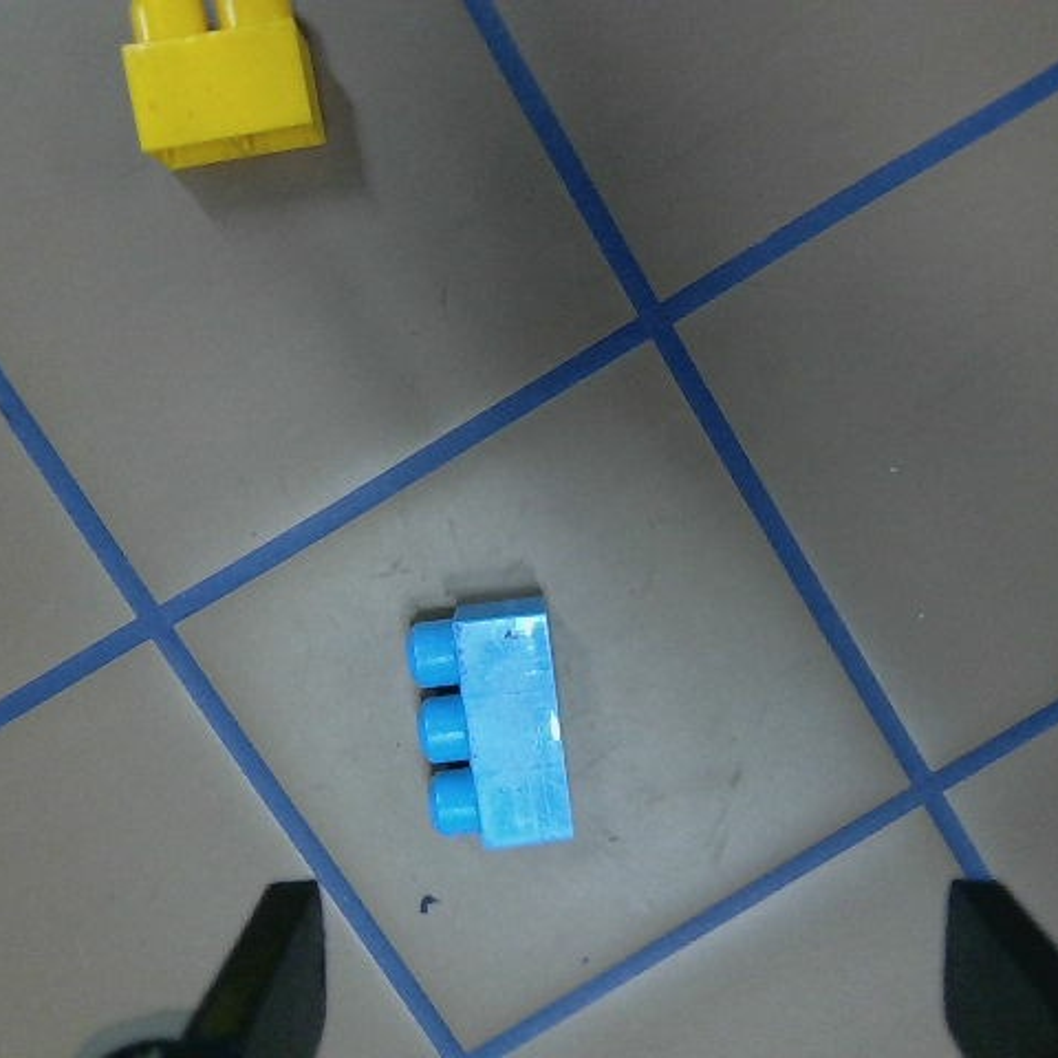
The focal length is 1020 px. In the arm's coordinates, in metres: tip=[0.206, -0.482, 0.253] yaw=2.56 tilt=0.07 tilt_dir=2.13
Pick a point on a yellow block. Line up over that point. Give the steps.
Yellow block: pixel (225, 93)
Where the gripper would land: (553, 591)
Error right in the image ≈ -0.114 m
Error up in the image ≈ 0.184 m
Image right, in the arm's axes = (cos(yaw), sin(yaw)) = (cos(2.56), sin(2.56)) = (-0.836, 0.549)
Image up, in the arm's axes = (-sin(yaw), cos(yaw)) = (-0.549, -0.836)
Move = error right × image right + error up × image up = -0.114 × (-0.836, 0.549) + 0.184 × (-0.549, -0.836) = (-0.006, -0.216) m
Goal = tip + move = (0.206, -0.482) + (-0.006, -0.216) = (0.200, -0.698) m
Length of the move = √((-0.006)² + (-0.216)²) = 0.216 m
Lined up before the move (within 0.02 m)? 0.216 ≥ 0.02, so no
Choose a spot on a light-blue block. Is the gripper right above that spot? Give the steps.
Light-blue block: pixel (499, 726)
Where the gripper would land: (553, 591)
Error right in the image ≈ -0.022 m
Error up in the image ≈ -0.046 m
Image right, in the arm's axes = (cos(yaw), sin(yaw)) = (cos(2.56), sin(2.56)) = (-0.836, 0.549)
Image up, in the arm's axes = (-sin(yaw), cos(yaw)) = (-0.549, -0.836)
Move = error right × image right + error up × image up = -0.022 × (-0.836, 0.549) + (-0.046) × (-0.549, -0.836) = (0.044, 0.026) m
Goal = tip + move = (0.206, -0.482) + (0.044, 0.026) = (0.250, -0.456) m
Length of the move = √(0.044² + 0.026²) = 0.051 m
Lined up (within 0.02 m)? 0.051 ≥ 0.02, so no
